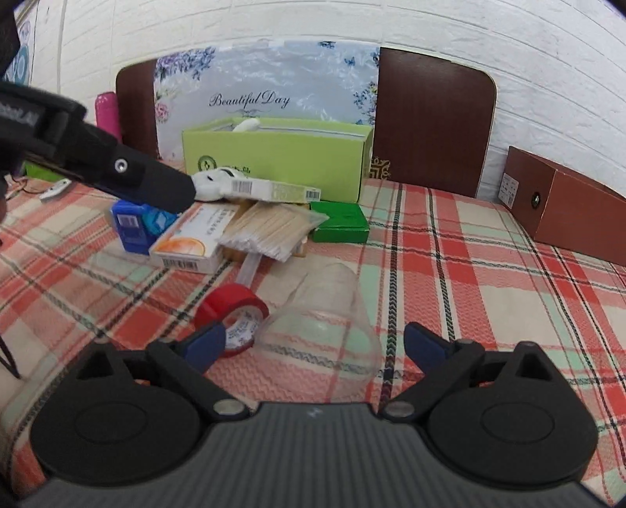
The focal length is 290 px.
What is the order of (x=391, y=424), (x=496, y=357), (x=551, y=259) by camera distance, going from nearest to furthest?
(x=391, y=424)
(x=496, y=357)
(x=551, y=259)

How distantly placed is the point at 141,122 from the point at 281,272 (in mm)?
598

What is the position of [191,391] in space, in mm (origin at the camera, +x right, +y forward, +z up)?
(-30, 60, -33)

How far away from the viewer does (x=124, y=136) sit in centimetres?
59.5

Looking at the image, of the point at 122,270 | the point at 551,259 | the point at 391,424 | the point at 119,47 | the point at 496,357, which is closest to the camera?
the point at 391,424

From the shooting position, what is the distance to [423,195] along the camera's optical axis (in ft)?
1.419

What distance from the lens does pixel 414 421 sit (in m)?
0.054

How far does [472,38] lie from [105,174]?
0.571 m

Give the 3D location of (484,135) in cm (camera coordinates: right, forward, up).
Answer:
(30.0, 41.8, 21.0)

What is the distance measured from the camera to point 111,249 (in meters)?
0.273

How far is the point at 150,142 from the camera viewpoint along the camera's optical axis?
58.4 centimetres

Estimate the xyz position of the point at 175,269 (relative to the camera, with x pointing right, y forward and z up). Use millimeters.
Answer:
(-129, 249, -13)

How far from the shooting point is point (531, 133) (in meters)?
0.402

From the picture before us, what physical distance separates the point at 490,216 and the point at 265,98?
44.1 cm

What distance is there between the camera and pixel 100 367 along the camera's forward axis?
66 mm

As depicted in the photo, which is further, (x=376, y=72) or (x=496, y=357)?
(x=376, y=72)

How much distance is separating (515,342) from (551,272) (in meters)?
0.164

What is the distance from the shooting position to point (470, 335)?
20.4cm

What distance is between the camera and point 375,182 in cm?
47.0

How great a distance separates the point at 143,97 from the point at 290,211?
1.843 ft

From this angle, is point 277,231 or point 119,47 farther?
point 119,47

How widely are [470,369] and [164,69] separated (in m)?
0.710

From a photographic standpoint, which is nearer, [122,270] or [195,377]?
[195,377]
